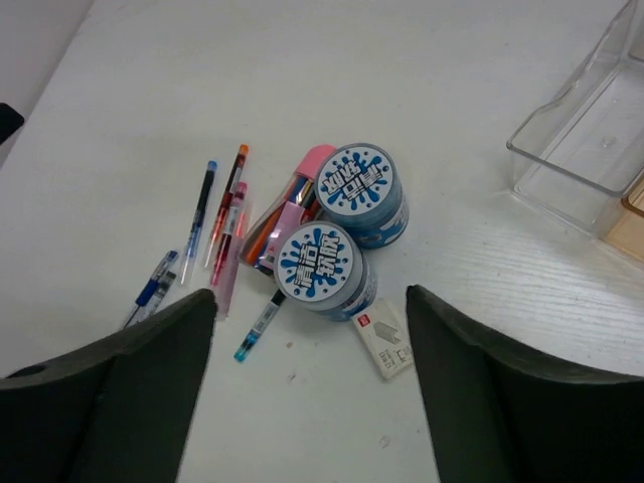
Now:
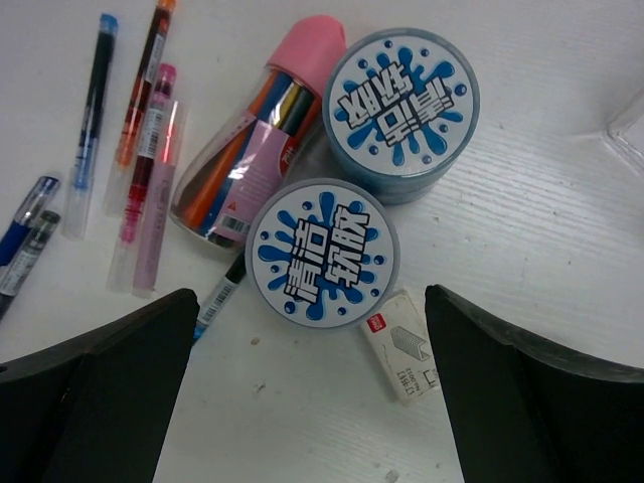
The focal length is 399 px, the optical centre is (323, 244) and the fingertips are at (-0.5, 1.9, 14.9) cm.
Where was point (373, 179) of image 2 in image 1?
[342, 219]
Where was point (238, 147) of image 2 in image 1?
[276, 216]
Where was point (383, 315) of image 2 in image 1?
[368, 315]
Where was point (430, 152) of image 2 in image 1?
[370, 201]
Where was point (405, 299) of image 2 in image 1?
[382, 303]
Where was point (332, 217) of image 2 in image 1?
[320, 241]
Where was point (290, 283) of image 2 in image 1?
[297, 278]
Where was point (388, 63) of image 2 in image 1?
[348, 161]
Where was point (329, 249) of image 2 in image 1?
[318, 258]
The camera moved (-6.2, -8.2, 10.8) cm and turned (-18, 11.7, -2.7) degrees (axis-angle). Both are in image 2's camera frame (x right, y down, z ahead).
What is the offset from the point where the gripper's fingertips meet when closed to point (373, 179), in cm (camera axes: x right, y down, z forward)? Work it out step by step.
In image 1: (342, 219)
Lens distortion: small
Corrected for the turn = (342, 219) rotated by (18, -11.7, 2.7) degrees = (262, 84)
Disparity in x = 262 - 373 = -111 px
Pixels from centre = 262 - 323 = -61 px
Depth = (focal length * move right - pixels from centre * move ahead) / disparity = (399 * (-6.2) - (-61) * 10.8) / (-111) = (-2473.8 - (-658.8)) / (-111) = -1815 / (-111) = 16.4 cm
Right of the camera = (x - centre x) * depth / focal length = (373 - 323) * 16.4 / 399 = 2.1 cm
Down from the camera = (y - centre y) * depth / focal length = (179 - 244) * 16.4 / 399 = -2.7 cm
From the fingertips = (right, down, depth) - fingertips = (2.1, -2.7, 16.4) - (-0.5, 1.9, 14.9) = (2.6, -4.6, 1.5) cm
Between the fingers? no
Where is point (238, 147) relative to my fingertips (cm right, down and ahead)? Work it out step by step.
In image 1: (276, 216)
Lens distortion: small
Corrected for the turn = (276, 216) rotated by (18, -11.7, 2.7) degrees = (187, 73)
Disparity in y = 73 - 147 = -74 px
Pixels from centre = 73 - 244 = -171 px
Depth = (focal length * move down - pixels from centre * move ahead) / disparity = (399 * (-8.2) - (-171) * 10.8) / (-74) = (-3271.8 - (-1846.8)) / (-74) = -1425 / (-74) = 19.3 cm
Right of the camera = (x - centre x) * depth / focal length = (238 - 323) * 19.3 / 399 = -4.1 cm
Down from the camera = (y - centre y) * depth / focal length = (147 - 244) * 19.3 / 399 = -4.7 cm
From the fingertips = (right, down, depth) - fingertips = (-4.1, -4.7, 19.3) - (-0.5, 1.9, 14.9) = (-3.6, -6.6, 4.4) cm
Between the fingers? no
